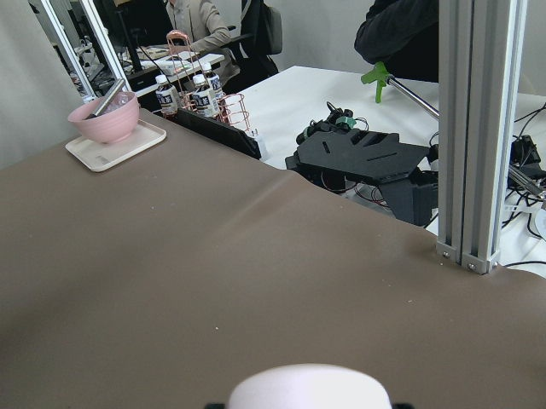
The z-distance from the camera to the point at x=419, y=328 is 43.5 cm.
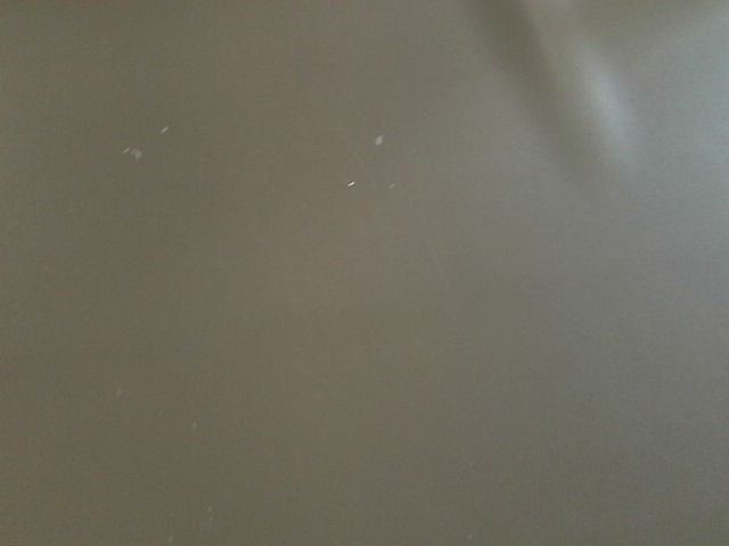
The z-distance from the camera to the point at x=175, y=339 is 32.0 cm.
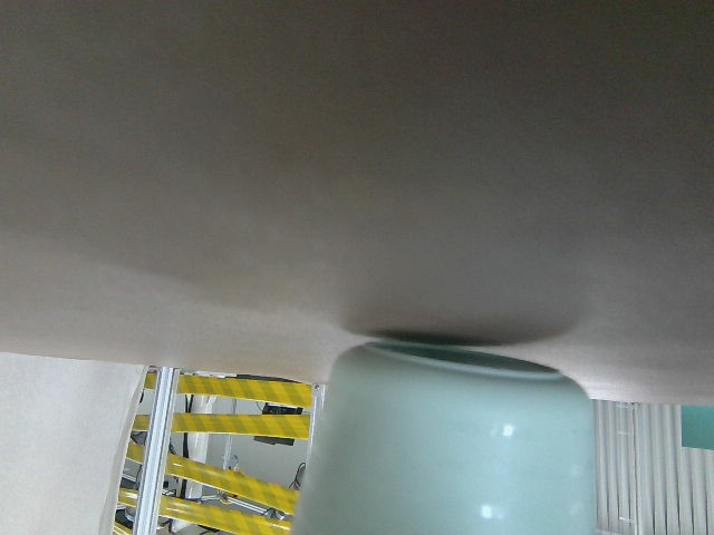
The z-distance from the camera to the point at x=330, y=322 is 11.7 cm.
